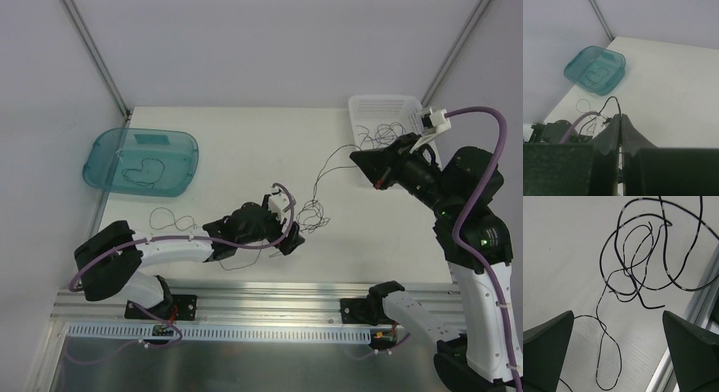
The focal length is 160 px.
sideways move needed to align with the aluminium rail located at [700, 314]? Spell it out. Seventeen centimetres right
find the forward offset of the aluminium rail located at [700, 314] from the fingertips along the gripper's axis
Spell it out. Eight centimetres
